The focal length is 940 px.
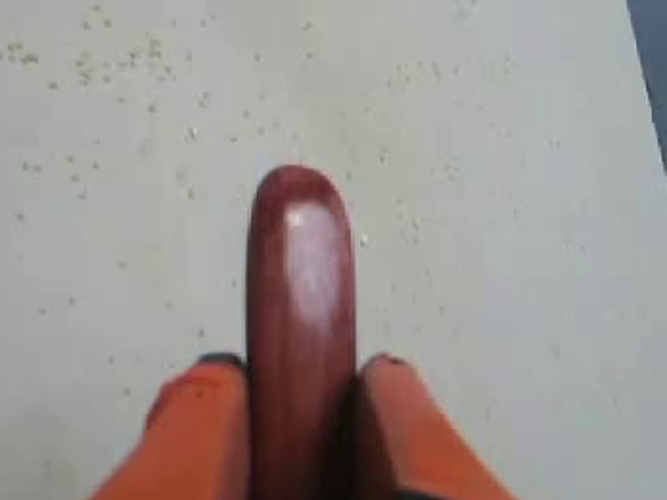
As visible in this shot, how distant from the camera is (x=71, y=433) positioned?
8.45 inches

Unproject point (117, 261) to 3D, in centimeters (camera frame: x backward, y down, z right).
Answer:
(-22.4, 0.3, -5.1)

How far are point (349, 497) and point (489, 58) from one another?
9.88 inches

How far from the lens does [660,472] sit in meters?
0.421

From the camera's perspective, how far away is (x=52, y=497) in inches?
8.30

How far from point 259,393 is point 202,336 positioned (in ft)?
0.432

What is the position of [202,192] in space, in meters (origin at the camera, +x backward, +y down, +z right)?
(-0.244, -0.015, -0.034)

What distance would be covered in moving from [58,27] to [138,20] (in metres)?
0.023

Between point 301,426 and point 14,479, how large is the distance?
0.115 m

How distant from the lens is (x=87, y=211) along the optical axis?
218 mm

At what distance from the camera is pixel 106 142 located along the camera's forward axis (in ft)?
0.731

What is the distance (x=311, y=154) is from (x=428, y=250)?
60 millimetres

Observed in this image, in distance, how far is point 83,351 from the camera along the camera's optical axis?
0.217m

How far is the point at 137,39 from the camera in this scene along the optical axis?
0.755 ft

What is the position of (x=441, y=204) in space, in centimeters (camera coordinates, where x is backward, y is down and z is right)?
(-31.8, -1.6, 3.6)

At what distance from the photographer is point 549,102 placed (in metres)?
0.370

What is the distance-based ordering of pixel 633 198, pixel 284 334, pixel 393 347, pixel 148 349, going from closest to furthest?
pixel 284 334 < pixel 148 349 < pixel 393 347 < pixel 633 198

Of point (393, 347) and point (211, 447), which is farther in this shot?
point (393, 347)

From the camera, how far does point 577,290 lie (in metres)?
0.379

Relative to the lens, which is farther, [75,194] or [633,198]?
[633,198]

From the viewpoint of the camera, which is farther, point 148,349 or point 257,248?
point 148,349

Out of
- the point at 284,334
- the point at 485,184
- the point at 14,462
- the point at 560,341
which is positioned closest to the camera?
the point at 284,334

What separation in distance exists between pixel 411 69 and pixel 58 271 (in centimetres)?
14.5
